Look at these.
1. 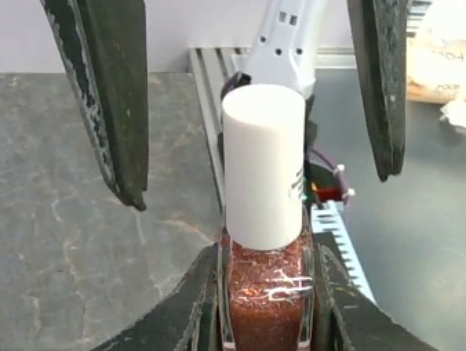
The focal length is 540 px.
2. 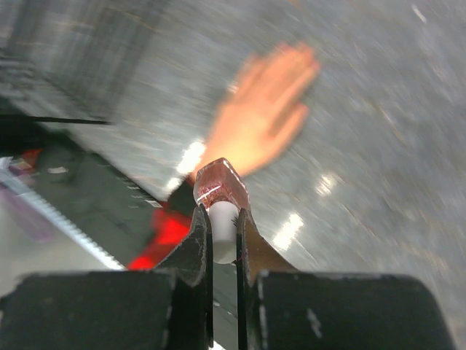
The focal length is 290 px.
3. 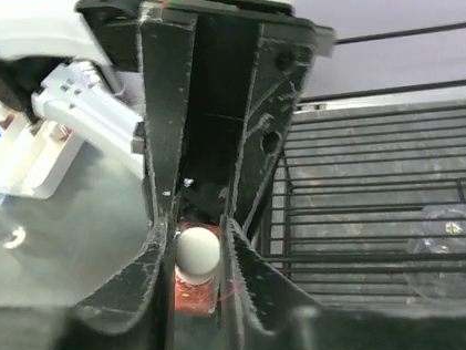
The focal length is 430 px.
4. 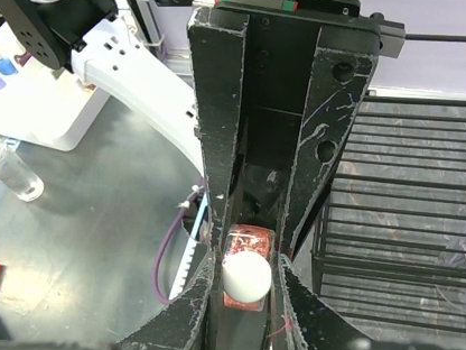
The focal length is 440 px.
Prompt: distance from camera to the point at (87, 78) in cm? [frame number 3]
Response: Around 48.0 centimeters

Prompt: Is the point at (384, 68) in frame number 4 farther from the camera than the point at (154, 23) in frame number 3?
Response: Yes

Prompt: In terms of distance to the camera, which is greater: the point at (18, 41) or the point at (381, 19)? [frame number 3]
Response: The point at (381, 19)

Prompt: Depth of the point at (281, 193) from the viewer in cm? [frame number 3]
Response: Around 62.4 centimeters

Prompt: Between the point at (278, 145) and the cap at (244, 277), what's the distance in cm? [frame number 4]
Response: Around 9.4 centimeters

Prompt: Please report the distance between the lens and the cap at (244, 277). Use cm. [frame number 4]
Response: Around 12.8 centimeters

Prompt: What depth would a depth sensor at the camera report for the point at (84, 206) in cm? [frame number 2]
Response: Around 41.9 centimeters

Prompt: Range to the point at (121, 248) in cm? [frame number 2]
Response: Around 41.6 centimeters

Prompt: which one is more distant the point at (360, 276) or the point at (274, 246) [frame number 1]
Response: The point at (360, 276)

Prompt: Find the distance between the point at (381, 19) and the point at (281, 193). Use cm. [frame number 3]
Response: Around 30.0 centimeters

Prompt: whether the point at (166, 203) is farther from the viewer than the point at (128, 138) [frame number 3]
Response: No

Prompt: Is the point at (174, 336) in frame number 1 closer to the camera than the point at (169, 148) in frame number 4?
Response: Yes

